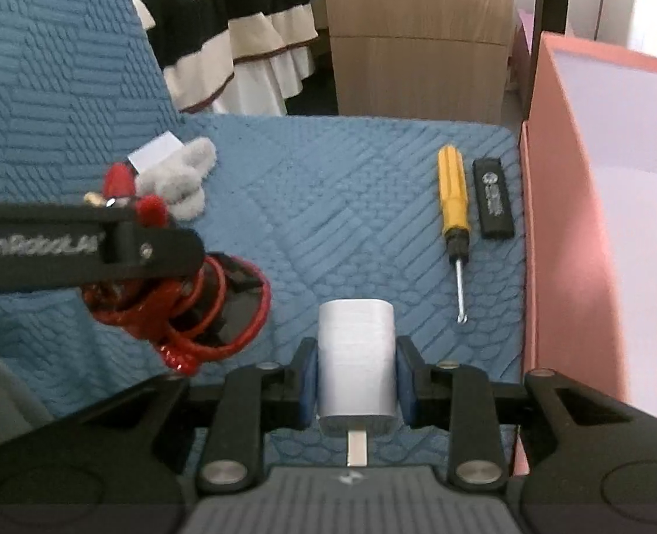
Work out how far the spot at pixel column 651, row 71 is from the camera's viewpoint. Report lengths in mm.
The camera is 247 millimetres from the spot at pixel column 651, row 71.
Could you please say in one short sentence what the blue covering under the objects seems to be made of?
It seems to be made of quilted fabric.
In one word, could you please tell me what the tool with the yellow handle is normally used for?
Screwing
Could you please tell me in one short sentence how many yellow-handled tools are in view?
There is one yellow-handled tool in view.
